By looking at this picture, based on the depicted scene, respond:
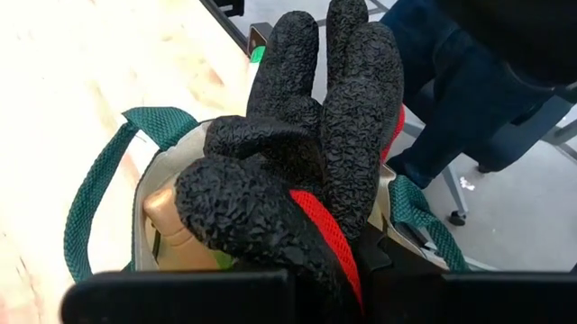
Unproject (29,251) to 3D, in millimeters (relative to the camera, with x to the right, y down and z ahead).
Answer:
(-221, 74, 244)

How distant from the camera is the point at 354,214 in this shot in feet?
0.26

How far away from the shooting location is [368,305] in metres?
0.06

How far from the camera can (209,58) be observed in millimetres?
415

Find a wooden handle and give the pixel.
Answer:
[172,211]

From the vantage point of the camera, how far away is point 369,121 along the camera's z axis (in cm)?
8.0

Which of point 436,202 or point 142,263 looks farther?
point 436,202

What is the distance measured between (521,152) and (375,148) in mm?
1155

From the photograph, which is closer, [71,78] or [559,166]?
[71,78]

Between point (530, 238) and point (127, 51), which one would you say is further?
point (530, 238)

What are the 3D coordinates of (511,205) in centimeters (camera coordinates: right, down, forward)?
(108.4, 20.2, 142.0)

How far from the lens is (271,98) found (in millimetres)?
110

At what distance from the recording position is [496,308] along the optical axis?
0.04 metres

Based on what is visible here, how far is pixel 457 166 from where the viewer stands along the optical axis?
1515 millimetres

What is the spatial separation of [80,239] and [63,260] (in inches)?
4.45

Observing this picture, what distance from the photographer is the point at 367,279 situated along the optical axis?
6.2cm

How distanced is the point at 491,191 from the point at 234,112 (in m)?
1.55

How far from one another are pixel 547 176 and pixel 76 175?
2048 millimetres
